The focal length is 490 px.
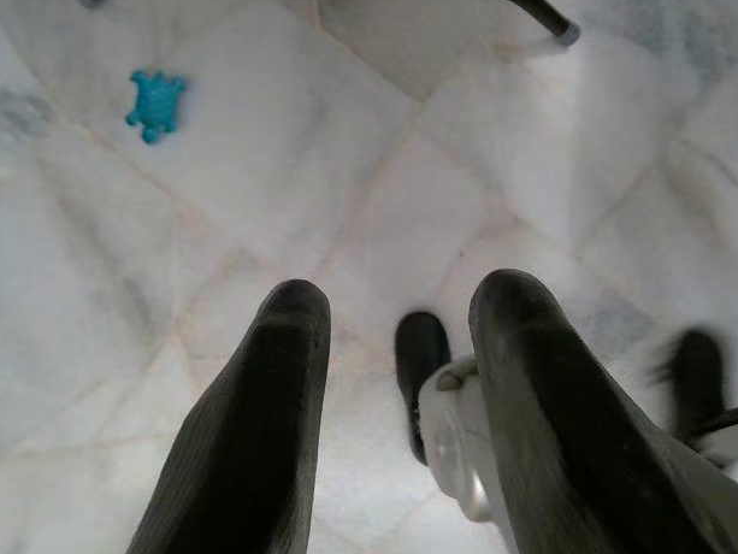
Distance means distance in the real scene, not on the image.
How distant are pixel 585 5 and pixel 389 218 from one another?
380 millimetres

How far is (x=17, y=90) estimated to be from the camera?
2.157 ft

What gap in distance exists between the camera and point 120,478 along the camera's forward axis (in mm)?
665

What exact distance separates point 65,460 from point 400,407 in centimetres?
45.9

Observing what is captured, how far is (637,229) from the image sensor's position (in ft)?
2.120

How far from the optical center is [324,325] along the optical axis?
0.090 meters

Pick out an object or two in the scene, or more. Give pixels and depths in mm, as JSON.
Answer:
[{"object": "floor", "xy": [279, 178], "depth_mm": 655}]

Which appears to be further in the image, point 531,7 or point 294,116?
point 294,116

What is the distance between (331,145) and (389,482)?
1.484 ft

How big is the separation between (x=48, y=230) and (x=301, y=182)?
345 mm

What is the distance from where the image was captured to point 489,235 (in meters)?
0.650

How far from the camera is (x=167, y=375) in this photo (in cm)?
66.1

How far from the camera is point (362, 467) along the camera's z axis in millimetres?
655

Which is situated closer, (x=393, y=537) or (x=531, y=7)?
(x=531, y=7)

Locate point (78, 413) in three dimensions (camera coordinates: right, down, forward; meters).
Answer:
(-0.393, 0.185, 0.666)

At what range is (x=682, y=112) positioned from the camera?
644 millimetres

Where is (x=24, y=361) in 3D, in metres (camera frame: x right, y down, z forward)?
(-0.467, 0.115, 0.665)
